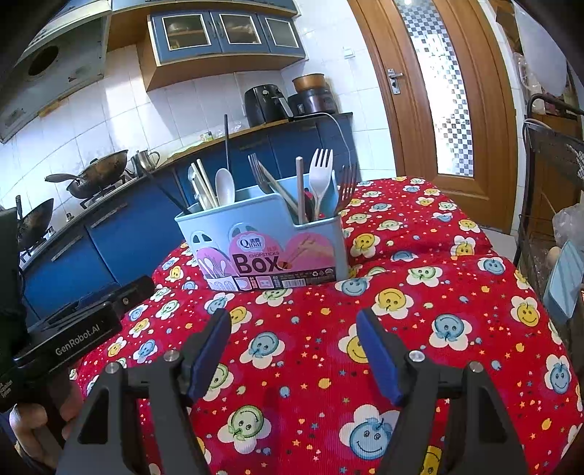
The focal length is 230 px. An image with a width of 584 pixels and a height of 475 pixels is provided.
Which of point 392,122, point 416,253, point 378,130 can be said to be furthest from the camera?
point 378,130

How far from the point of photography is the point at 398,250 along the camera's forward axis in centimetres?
26.2

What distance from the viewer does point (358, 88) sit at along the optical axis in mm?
1158

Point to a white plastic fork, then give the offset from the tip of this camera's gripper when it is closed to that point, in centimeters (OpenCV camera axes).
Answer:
(321, 175), offset (3.1, -12.2, 10.7)

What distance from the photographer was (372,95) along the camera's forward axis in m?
1.13

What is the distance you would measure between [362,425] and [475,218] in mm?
1542

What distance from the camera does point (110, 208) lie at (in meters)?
0.54

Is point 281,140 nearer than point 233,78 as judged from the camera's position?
Yes

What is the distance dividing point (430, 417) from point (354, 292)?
17.0cm

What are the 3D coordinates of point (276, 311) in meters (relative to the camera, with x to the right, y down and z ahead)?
(-0.017, 0.059, 0.223)

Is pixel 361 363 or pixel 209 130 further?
pixel 209 130

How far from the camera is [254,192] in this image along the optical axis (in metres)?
0.27

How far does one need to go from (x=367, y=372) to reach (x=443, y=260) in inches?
6.64

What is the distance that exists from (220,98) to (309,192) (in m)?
1.41

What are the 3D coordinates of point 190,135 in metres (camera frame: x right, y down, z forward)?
(-0.615, -0.708, 1.107)

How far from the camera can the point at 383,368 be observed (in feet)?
0.25

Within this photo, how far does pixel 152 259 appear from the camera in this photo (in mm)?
691

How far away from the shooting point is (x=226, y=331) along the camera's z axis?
0.11 m
